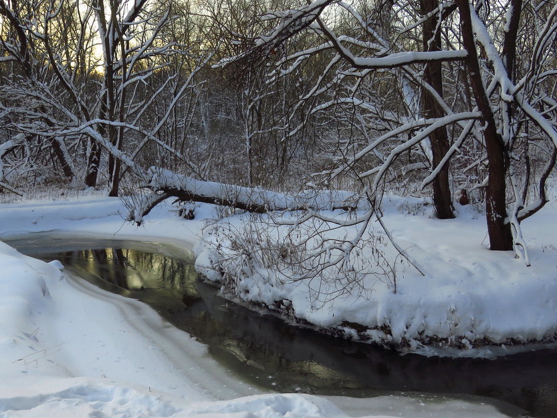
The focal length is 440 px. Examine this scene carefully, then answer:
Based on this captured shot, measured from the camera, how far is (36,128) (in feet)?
50.5

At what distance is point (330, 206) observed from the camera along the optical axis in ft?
35.6

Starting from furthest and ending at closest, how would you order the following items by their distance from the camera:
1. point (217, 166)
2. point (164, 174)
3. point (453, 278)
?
point (217, 166)
point (164, 174)
point (453, 278)

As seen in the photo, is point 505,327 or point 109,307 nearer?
point 505,327

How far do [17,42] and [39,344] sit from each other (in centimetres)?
1542

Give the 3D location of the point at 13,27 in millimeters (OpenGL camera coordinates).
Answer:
(-9700, 6646, -16062)

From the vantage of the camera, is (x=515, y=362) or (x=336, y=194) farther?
(x=336, y=194)

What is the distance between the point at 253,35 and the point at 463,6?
2.77 metres

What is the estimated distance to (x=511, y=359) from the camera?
5.50 metres

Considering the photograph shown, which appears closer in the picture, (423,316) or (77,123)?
(423,316)

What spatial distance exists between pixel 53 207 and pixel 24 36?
6.54 meters

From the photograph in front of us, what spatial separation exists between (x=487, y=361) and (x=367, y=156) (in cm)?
1110

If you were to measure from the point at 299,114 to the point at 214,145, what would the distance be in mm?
11551

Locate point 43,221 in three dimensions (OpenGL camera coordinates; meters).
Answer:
(-7.19, -0.37, -13.19)

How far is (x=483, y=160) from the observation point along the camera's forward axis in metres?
8.20

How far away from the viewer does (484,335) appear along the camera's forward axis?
574 centimetres

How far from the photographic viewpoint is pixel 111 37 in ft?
51.0

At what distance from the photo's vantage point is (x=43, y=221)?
519 inches

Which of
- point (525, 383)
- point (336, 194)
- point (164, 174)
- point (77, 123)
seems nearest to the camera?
point (525, 383)

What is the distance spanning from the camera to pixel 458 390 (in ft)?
16.1

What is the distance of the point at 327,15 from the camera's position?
421 inches

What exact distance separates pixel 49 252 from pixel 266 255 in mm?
6367

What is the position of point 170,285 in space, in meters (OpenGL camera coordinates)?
(-2.15, -1.51, -8.56)
